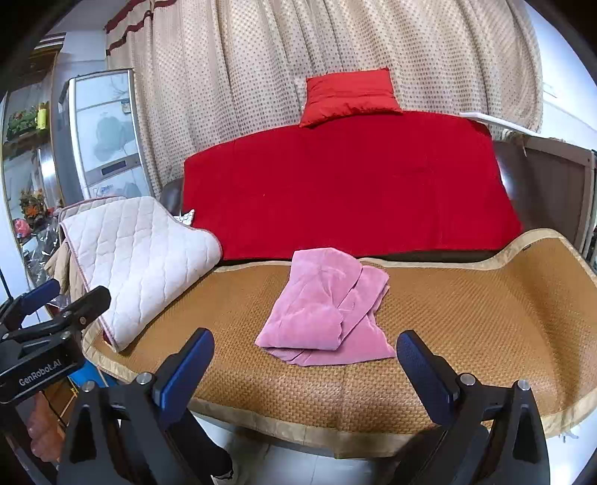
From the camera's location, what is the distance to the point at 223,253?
92.5 cm

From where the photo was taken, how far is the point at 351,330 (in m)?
0.390

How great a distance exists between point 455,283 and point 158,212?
50.87 inches

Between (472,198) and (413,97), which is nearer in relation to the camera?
(472,198)

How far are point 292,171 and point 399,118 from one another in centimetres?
49.0

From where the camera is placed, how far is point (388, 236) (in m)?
0.734

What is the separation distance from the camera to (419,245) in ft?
2.273

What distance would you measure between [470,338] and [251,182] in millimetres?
945

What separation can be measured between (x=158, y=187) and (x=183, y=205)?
0.563m

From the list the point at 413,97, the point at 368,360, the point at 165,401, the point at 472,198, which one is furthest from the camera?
the point at 413,97

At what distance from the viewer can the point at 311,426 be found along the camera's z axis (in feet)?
1.127

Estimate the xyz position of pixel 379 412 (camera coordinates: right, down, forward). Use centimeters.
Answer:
(13.2, 25.6, 31.2)

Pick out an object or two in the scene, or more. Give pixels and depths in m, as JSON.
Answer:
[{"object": "woven mat", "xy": [466, 335], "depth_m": 0.376}]

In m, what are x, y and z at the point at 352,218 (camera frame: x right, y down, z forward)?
(0.180, -0.151, 0.784)

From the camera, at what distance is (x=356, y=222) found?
2.555ft

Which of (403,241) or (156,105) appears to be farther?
(156,105)

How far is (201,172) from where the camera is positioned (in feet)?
3.419

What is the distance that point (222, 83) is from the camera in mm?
963
